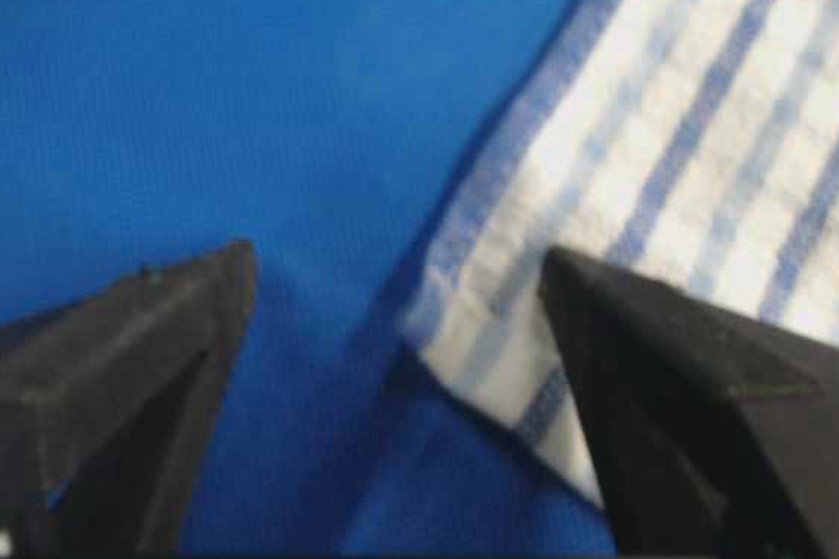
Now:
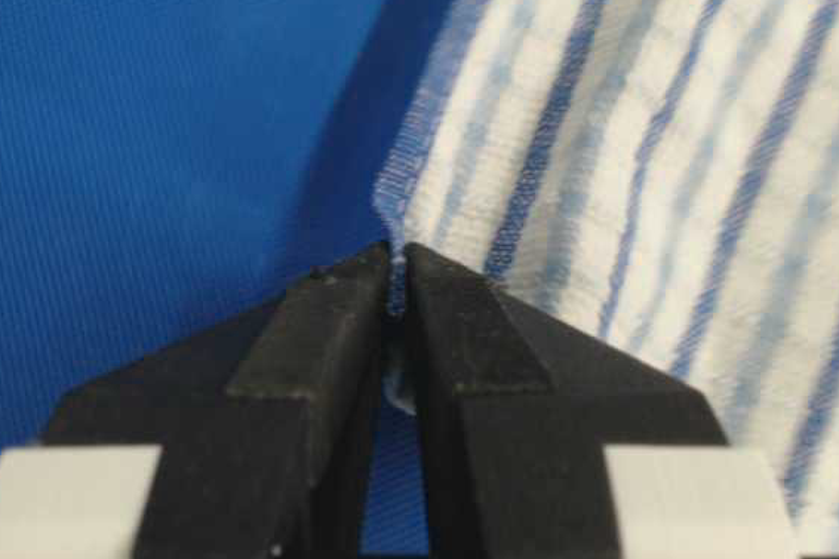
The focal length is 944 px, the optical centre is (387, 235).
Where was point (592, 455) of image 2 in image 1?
on the gripper
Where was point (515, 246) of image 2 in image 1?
moved
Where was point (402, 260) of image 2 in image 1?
on the gripper
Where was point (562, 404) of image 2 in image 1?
on the gripper
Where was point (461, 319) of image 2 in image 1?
on the gripper
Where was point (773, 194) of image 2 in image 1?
out of view
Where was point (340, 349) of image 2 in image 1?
on the gripper
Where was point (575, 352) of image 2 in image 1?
on the gripper
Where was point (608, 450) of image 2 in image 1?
on the gripper
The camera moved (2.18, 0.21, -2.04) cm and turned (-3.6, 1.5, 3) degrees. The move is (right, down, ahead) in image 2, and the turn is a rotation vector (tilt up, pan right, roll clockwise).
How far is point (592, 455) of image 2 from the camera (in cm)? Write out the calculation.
Match in image 1: it moves with the camera, so can't triangulate
Depth ≈ 7.7 cm
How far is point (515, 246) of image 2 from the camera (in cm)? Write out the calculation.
Match in image 1: it moved, so can't triangulate
Depth ≈ 18.2 cm
